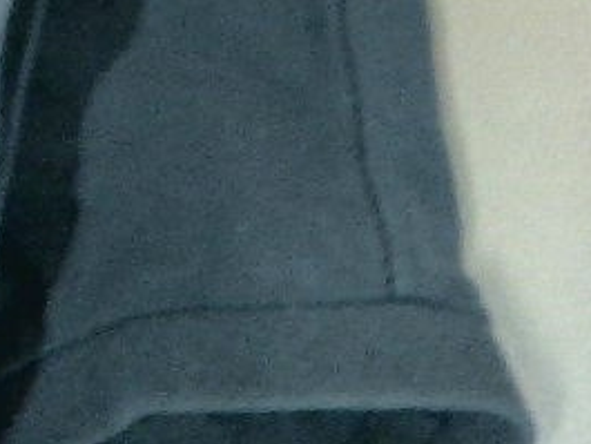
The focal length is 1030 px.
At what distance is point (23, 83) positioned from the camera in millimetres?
157

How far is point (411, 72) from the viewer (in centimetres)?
17.1

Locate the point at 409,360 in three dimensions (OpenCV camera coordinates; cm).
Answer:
(1.7, 2.1, 15.6)

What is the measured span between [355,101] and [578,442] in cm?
6.7

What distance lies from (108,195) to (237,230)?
2.1cm

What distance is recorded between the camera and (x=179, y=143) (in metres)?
0.164

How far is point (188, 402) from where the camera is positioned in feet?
0.479

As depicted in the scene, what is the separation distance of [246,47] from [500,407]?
0.070 m

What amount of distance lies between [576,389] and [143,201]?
77mm

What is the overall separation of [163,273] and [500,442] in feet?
0.195

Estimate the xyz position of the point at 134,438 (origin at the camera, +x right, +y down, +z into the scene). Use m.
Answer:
(-0.024, 0.033, 0.155)

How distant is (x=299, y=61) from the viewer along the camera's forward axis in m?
0.170

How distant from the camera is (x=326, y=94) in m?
0.170

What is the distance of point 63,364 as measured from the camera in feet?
0.496

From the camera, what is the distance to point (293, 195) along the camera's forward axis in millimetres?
166

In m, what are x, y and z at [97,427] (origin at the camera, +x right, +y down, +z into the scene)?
(-0.028, 0.029, 0.145)

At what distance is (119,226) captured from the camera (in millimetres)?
160

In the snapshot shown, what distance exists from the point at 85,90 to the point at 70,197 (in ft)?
0.057
